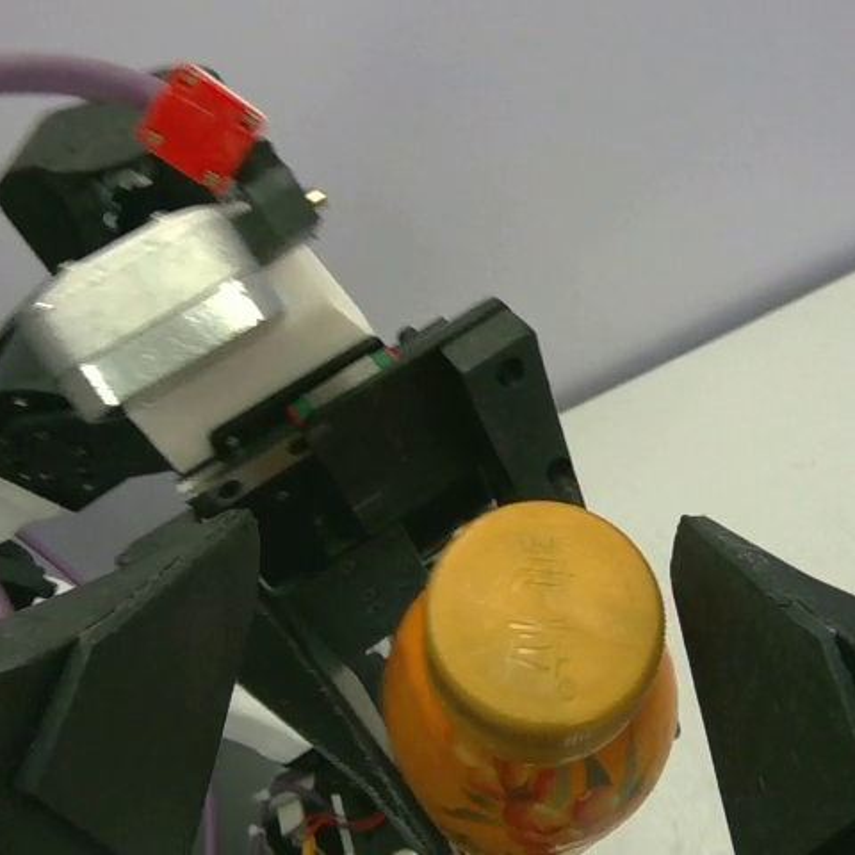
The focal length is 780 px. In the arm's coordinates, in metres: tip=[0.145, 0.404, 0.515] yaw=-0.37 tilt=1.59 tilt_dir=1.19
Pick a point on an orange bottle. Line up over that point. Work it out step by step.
Orange bottle: at (529, 702)
Going straight down, the gripper lands: below the image
Error right in the image ~ 0.014 m
Error up in the image ~ -0.042 m (measured in the arm's xy plane; from this camera angle, the point appears above the landing spot)
Image right, in the arm's axes = (cos(yaw), sin(yaw)) = (cos(-0.37), sin(-0.37)) = (0.932, -0.362)
Image up, in the arm's axes = (-sin(yaw), cos(yaw)) = (0.362, 0.932)
Move = error right * image right + error up * image up = 0.014 * (0.932, -0.362) + (-0.042) * (0.362, 0.932) = (-0.002, -0.044) m
Target = tip + move = (0.145, 0.404) + (-0.002, -0.044) = (0.143, 0.360) m
Distance to move = sqrt((-0.002)**2 + (-0.044)**2) = 0.044 m
Lined up before the move (within 0.02 m)? 0.044 >= 0.02, so no
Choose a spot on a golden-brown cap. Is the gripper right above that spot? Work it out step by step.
Golden-brown cap: at (544, 601)
Going straight down, the gripper lands: below the image
Error right in the image ~ 0.017 m
Error up in the image ~ -0.027 m (measured in the arm's xy plane; from this camera angle, the point appears above the landing spot)
Image right, in the arm's axes = (cos(yaw), sin(yaw)) = (cos(-0.37), sin(-0.37)) = (0.932, -0.362)
Image up, in the arm's axes = (-sin(yaw), cos(yaw)) = (0.362, 0.932)
Move = error right * image right + error up * image up = 0.017 * (0.932, -0.362) + (-0.027) * (0.362, 0.932) = (0.006, -0.031) m
Target = tip + move = (0.145, 0.404) + (0.006, -0.031) = (0.151, 0.373) m
Distance to move = sqrt(0.006**2 + (-0.031)**2) = 0.032 m
Lined up (within 0.02 m)? 0.032 >= 0.02, so no
